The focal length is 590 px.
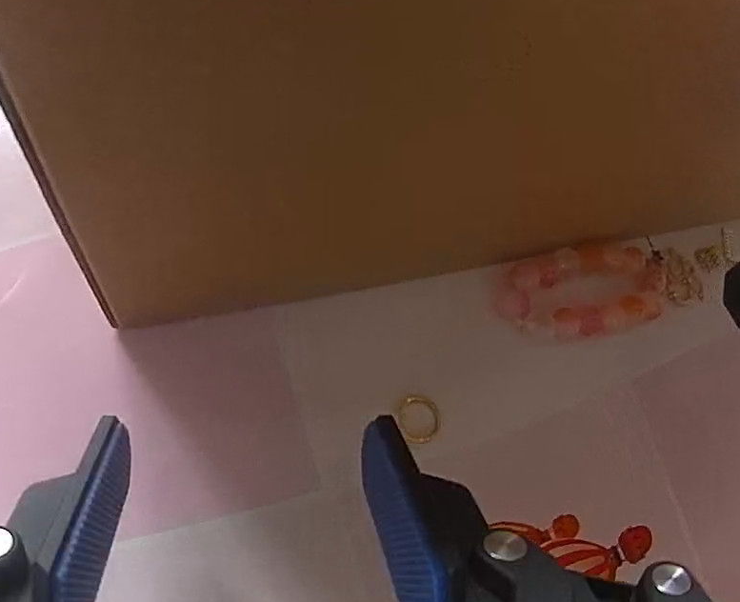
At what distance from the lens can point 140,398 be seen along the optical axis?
144 mm

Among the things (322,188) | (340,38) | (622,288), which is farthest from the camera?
(622,288)

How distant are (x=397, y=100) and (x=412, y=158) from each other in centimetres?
2.0

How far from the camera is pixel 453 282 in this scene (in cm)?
17.7

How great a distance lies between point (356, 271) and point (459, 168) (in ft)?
0.151

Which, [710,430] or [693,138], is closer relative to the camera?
[693,138]

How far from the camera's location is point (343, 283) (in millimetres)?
162

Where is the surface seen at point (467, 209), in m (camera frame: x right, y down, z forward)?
(0.025, -0.022, 0.143)

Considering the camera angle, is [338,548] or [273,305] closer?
[338,548]

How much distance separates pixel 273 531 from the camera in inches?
5.37

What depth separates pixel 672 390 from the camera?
177 millimetres

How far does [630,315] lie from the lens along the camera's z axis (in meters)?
0.185

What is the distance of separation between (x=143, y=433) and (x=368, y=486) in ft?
0.203

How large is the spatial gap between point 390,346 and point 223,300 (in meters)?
0.048

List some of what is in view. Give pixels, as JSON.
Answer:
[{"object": "small gold ring", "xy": [417, 416]}]

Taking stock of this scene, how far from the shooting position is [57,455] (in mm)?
132

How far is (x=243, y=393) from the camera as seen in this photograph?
5.91 inches

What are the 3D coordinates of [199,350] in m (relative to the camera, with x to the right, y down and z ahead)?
(-0.046, 0.013, 0.153)
